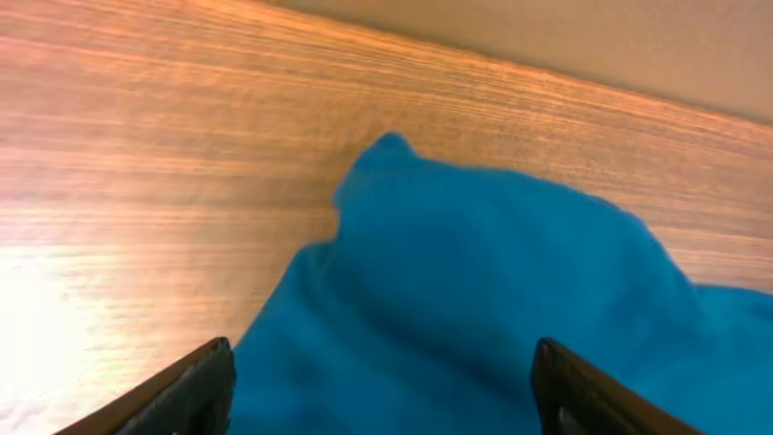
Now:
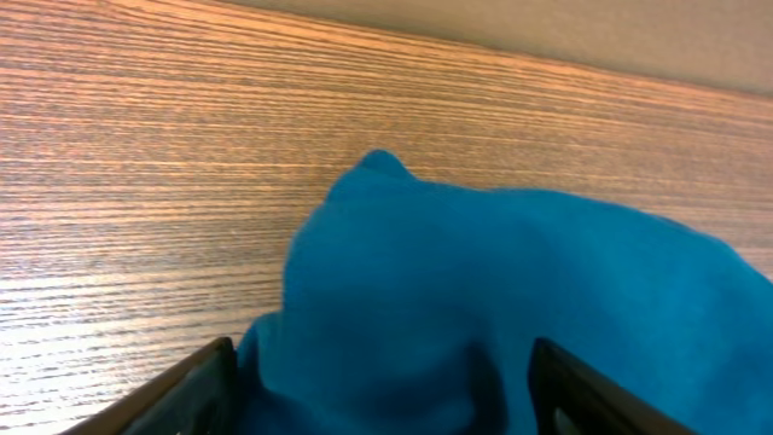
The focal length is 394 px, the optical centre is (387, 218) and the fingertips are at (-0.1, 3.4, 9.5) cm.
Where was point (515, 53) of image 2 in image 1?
[503, 61]
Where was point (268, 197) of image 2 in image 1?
[308, 163]
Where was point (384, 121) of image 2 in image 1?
[396, 110]
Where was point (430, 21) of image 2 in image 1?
[437, 31]
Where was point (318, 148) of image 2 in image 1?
[346, 127]
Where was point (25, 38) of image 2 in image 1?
[132, 30]
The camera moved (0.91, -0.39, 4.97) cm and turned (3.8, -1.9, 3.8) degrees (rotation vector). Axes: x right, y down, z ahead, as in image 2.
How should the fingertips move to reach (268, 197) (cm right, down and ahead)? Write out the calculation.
In image 1: (308, 163)
Lens distortion: small
With the camera's turn undone = (308, 163) rotated by (-3.8, 1.9, -3.8) degrees = (319, 195)
Disparity in x = 319 - 268 = 51 px
Pixels from centre = 319 - 387 = -68 px
Depth = (focal length * move right - pixels from centre * move ahead) / disparity = (394 * 0.91 - (-68) * 4.97) / 51 = (358.54 - (-337.96)) / 51 = 696.5 / 51 = 13.7 cm
Right of the camera = (x - centre x) * depth / focal length = (268 - 387) * 13.7 / 394 = -4.1 cm
Down from the camera = (y - centre y) * depth / focal length = (197 - 218) * 13.7 / 394 = -0.7 cm
Offset = (right, down, depth) - fingertips = (-4.1, -0.7, 13.7) - (-0.1, 3.4, 9.5) = (-4.0, -4.1, 4.2) cm
Between the fingers? no
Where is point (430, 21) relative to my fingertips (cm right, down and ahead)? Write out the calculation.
In image 1: (437, 31)
Lens distortion: small
With the camera's turn undone = (437, 31) rotated by (-3.8, 1.9, -3.8) degrees = (437, 58)
Disparity in y = 58 - 21 = 37 px
Pixels from centre = 58 - 218 = -160 px
Depth = (focal length * move down - pixels from centre * move ahead) / disparity = (394 * (-0.39) - (-160) * 4.97) / 37 = (-153.66 - (-795.2)) / 37 = 641.54 / 37 = 17.3 cm
Right of the camera: about 1.9 cm
Down from the camera: about -8.8 cm
Offset = (right, down, depth) - fingertips = (1.9, -8.8, 17.3) - (-0.1, 3.4, 9.5) = (2.0, -12.2, 7.8) cm
Between the fingers? no
